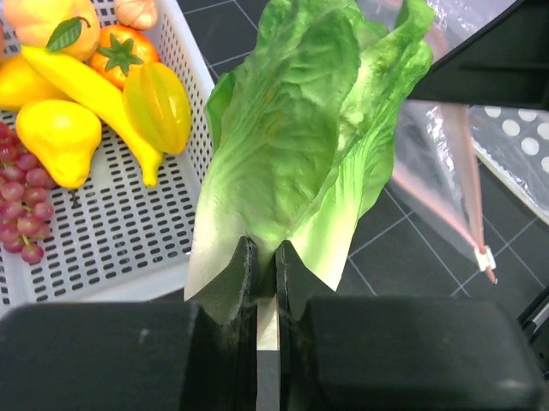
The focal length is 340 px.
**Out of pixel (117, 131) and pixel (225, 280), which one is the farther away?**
pixel (117, 131)

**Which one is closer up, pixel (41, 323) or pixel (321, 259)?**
pixel (41, 323)

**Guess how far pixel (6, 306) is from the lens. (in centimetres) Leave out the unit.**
29.2

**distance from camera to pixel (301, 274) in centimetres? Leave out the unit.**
9.7

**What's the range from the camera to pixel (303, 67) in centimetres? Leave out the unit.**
10.6

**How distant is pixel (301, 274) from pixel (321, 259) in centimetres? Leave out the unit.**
4.9

